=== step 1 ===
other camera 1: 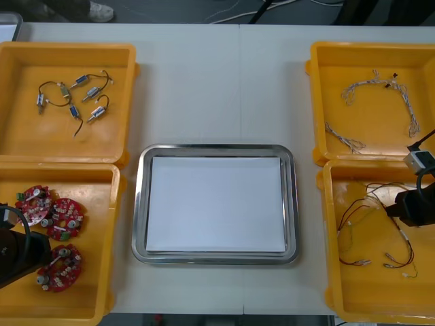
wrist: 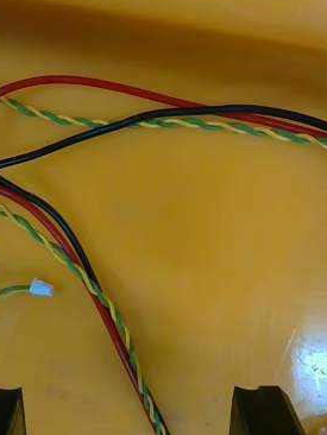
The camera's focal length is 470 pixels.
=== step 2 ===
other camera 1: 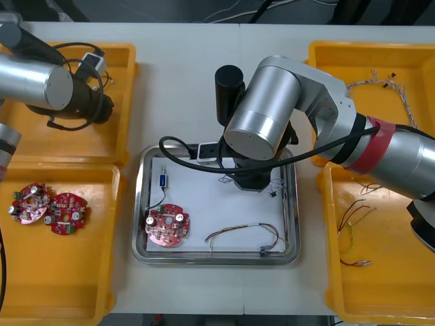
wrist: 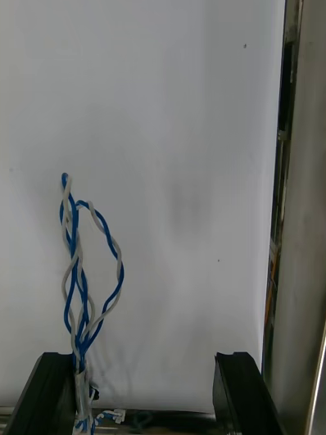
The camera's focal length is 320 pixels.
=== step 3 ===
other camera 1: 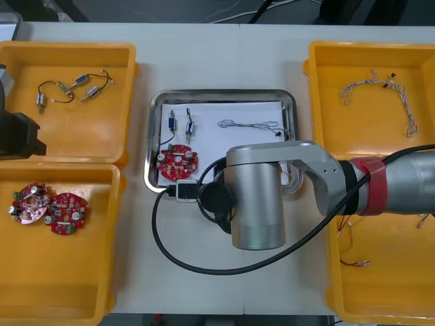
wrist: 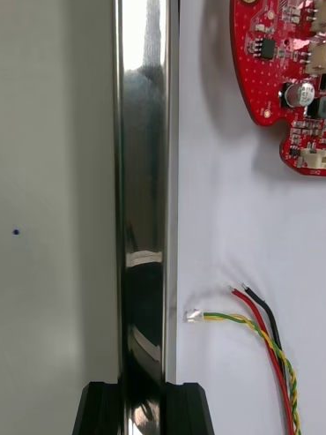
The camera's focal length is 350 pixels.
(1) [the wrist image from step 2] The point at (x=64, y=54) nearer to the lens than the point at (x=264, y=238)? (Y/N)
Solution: Y
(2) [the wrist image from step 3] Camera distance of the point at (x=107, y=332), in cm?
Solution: 13.5
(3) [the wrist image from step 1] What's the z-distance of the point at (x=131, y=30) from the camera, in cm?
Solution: 10.2
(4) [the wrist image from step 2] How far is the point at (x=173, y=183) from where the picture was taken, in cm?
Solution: 12.2
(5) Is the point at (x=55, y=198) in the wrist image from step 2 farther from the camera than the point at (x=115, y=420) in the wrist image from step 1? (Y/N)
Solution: N
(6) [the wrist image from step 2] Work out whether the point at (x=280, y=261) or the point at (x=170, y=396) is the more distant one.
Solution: point at (x=170, y=396)
